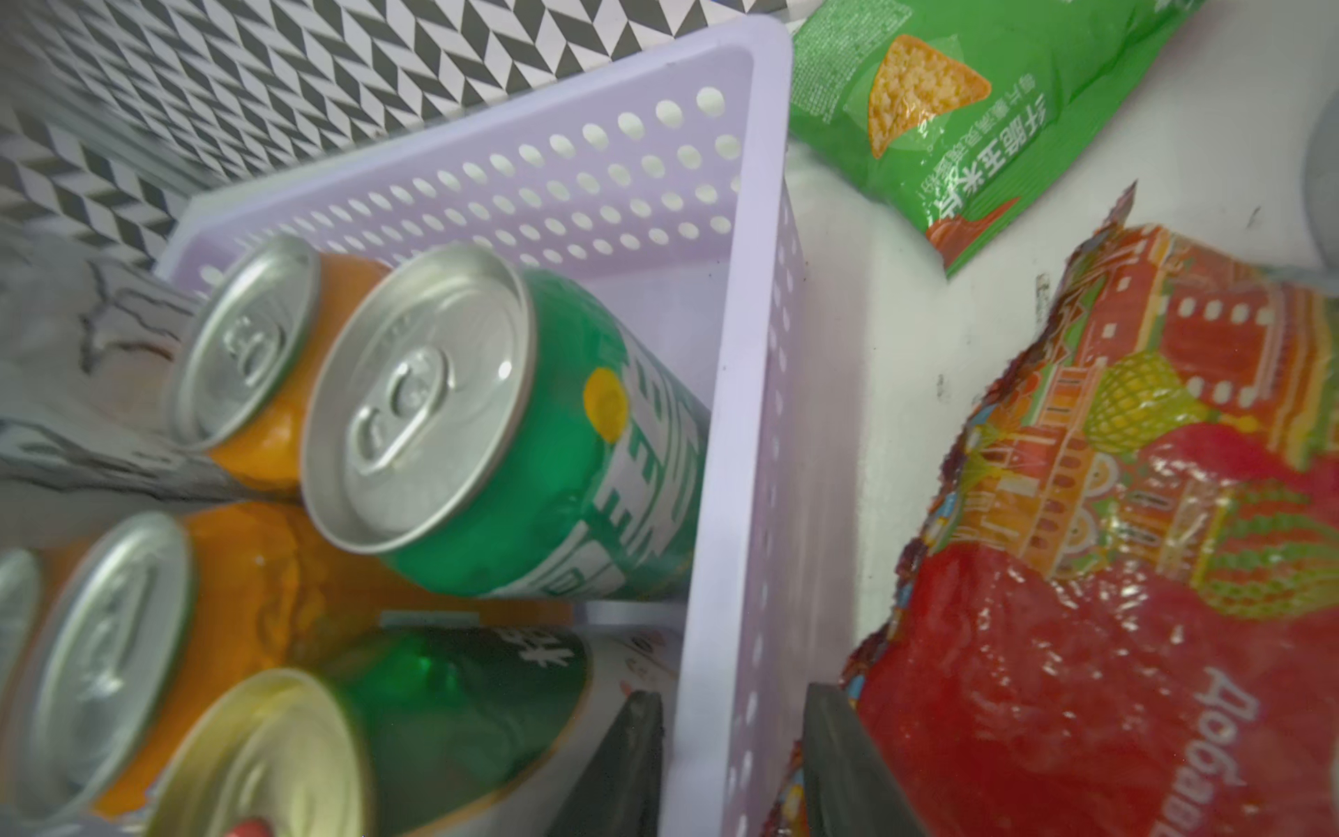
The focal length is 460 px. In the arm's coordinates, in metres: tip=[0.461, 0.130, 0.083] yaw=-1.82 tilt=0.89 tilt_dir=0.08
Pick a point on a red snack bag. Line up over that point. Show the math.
Red snack bag: at (1095, 681)
Going straight down, the gripper lands at: (710, 706)
Gap right in the picture ≈ 0.074 m
Gap up in the picture ≈ 0.005 m
Picture right, in the arm's axes = (cos(yaw), sin(yaw)) = (cos(-1.82), sin(-1.82)) = (-0.247, -0.969)
Picture up, in the arm's axes = (-sin(yaw), cos(yaw)) = (0.969, -0.247)
Move = gap right × picture right + gap up × picture up = 0.074 × (-0.247, -0.969) + 0.005 × (0.969, -0.247) = (-0.013, -0.073) m
New position = tip + move = (0.461, 0.130) + (-0.013, -0.073) = (0.448, 0.057) m
Distance to move = √((-0.013)² + (-0.073)²) = 0.074 m
Lined up to begin with (within 0.02 m)? 0.074 ≥ 0.02, so no
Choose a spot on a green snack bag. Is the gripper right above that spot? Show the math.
Green snack bag: at (950, 100)
Going straight down, the gripper lands at: (710, 706)
Gap right in the picture ≈ 0.074 m
Gap up in the picture ≈ 0.177 m
Picture right, in the arm's axes = (cos(yaw), sin(yaw)) = (cos(-1.82), sin(-1.82)) = (-0.247, -0.969)
Picture up, in the arm's axes = (-sin(yaw), cos(yaw)) = (0.969, -0.247)
Move = gap right × picture right + gap up × picture up = 0.074 × (-0.247, -0.969) + 0.177 × (0.969, -0.247) = (0.153, -0.115) m
New position = tip + move = (0.461, 0.130) + (0.153, -0.115) = (0.614, 0.015) m
Distance to move = √(0.153² + (-0.115)²) = 0.191 m
Lined up (within 0.02 m)? 0.191 ≥ 0.02, so no
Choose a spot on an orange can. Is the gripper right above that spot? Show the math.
Orange can: at (286, 298)
Going straight down, the gripper lands at: (710, 706)
Gap right in the picture ≈ -0.091 m
Gap up in the picture ≈ 0.082 m
Picture right, in the arm's axes = (cos(yaw), sin(yaw)) = (cos(-1.82), sin(-1.82)) = (-0.247, -0.969)
Picture up, in the arm's axes = (-sin(yaw), cos(yaw)) = (0.969, -0.247)
Move = gap right × picture right + gap up × picture up = -0.091 × (-0.247, -0.969) + 0.082 × (0.969, -0.247) = (0.102, 0.068) m
New position = tip + move = (0.461, 0.130) + (0.102, 0.068) = (0.563, 0.198) m
Distance to move = √(0.102² + 0.068²) = 0.123 m
Lined up (within 0.02 m)? 0.123 ≥ 0.02, so no
